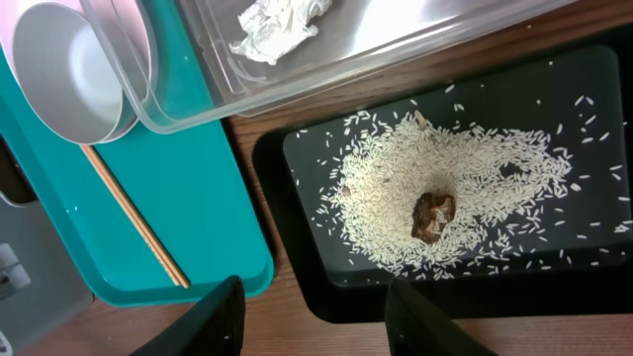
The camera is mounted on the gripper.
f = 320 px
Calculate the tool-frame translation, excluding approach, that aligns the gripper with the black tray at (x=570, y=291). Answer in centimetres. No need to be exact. 20 centimeters to the right, 11 centimeters down
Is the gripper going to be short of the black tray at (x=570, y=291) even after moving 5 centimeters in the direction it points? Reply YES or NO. YES
